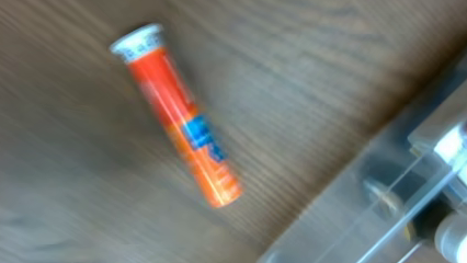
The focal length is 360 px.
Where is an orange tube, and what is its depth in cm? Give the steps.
Pixel: (139, 47)
Edge pixels: (132, 31), (220, 206)
Span in pixels = √((220 − 132)² + (206 − 31)²) = 196 px
Physical span ≈ 13.8 cm
Distance from the camera = focal length × physical span / span in pixels = 360 × 13.8 / 196 = 25.3 cm
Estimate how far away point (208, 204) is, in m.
0.30
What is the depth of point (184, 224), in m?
0.30
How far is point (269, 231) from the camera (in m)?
0.32
